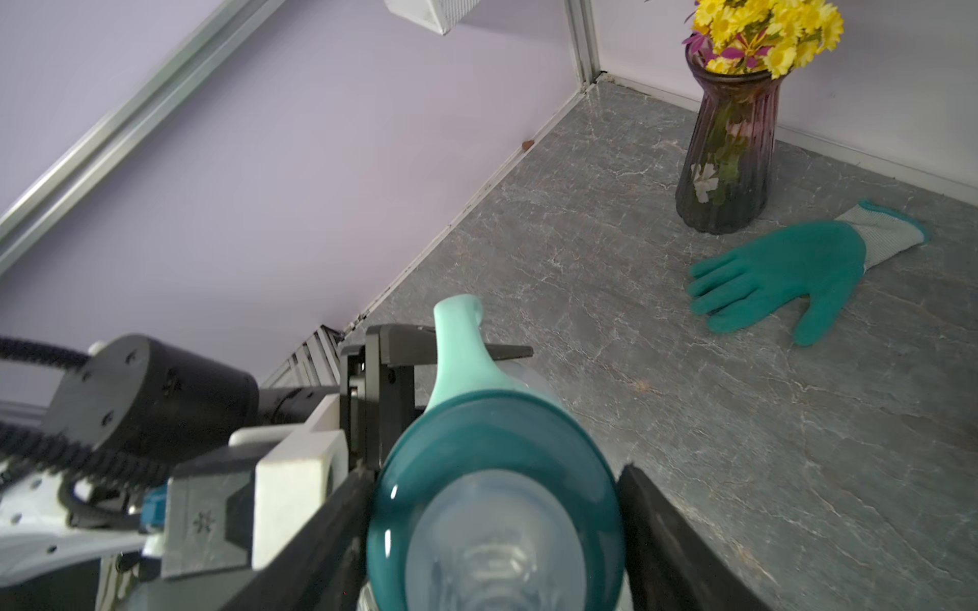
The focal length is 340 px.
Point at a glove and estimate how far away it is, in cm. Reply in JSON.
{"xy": [813, 259], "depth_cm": 37.8}
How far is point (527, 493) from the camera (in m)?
0.079
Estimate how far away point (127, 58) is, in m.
0.361
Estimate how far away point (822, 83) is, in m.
0.407
